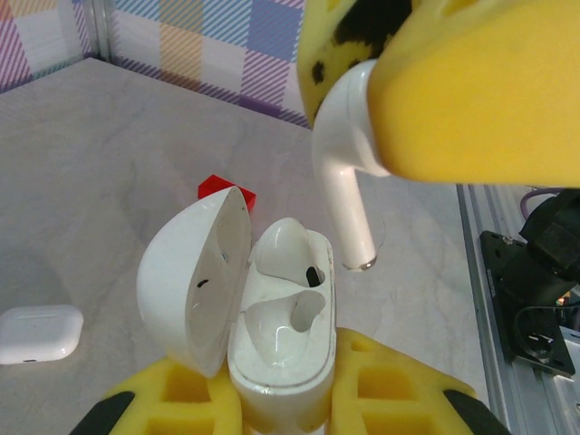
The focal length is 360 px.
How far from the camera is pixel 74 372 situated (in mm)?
273

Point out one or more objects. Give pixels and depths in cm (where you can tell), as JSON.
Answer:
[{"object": "red brick", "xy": [212, 185]}, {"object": "charging case", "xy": [283, 358], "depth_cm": 6.2}, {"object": "closed white case", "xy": [36, 334], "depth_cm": 26.8}]

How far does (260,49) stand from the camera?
0.65 metres

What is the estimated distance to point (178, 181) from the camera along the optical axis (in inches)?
18.09

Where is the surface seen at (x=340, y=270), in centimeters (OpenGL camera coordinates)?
(6.3, -5.9, -40.5)

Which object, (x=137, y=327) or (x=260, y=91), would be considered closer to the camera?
(x=137, y=327)

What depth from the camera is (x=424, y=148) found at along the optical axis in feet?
0.14

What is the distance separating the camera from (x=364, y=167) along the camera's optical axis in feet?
0.15

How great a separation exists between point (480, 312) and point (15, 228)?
1.667ft

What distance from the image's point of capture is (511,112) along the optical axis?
0.04m

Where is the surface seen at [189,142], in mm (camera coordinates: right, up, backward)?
(-141, 113, -529)

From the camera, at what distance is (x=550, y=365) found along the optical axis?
358mm

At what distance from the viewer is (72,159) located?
1.472 feet

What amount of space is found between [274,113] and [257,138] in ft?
0.55

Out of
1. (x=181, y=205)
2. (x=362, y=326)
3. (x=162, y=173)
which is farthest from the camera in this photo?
(x=162, y=173)

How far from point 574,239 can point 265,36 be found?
55.3 centimetres

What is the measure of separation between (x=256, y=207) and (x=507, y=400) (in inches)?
13.01

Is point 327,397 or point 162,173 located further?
point 162,173
